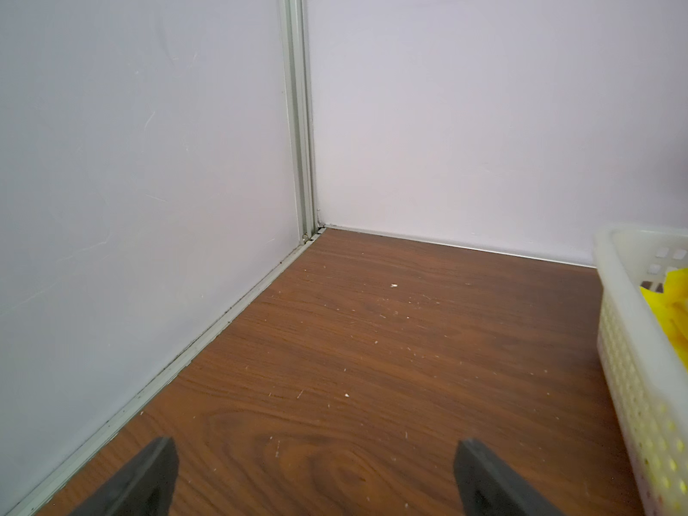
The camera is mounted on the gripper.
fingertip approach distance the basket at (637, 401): 6.8 centimeters
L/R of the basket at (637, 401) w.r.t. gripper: Right
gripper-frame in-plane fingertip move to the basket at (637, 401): 20.5 centimeters to the right; 6.2 centimeters down
